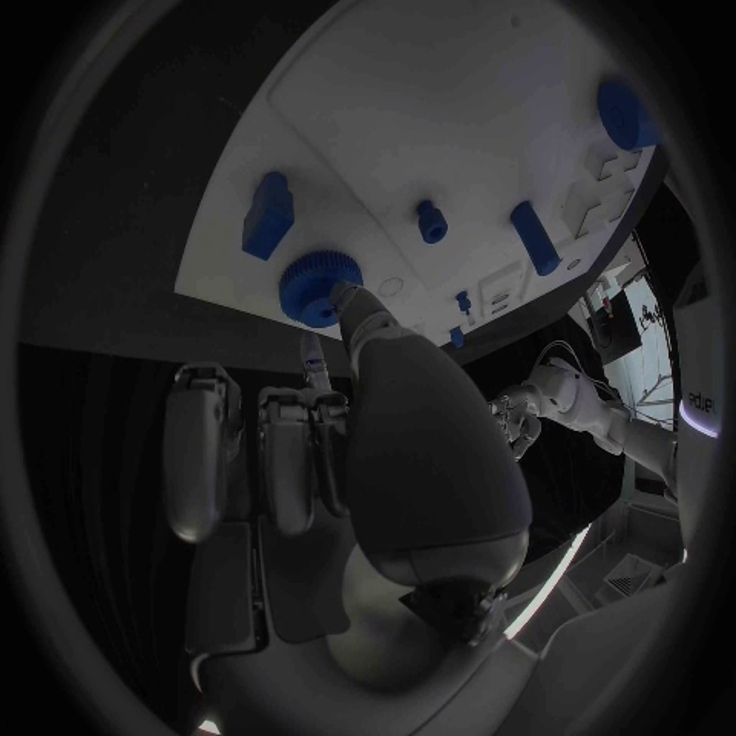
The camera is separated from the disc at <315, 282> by 4.8 inches.
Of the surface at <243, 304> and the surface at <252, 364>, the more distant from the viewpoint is the surface at <252, 364>.
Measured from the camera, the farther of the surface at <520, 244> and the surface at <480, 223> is the surface at <520, 244>.
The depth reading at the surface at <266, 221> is 2.5 inches.
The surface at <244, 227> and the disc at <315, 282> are 2.1 inches apart.
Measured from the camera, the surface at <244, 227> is 2.9 inches away.
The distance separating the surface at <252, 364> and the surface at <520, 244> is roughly 12.4 inches.
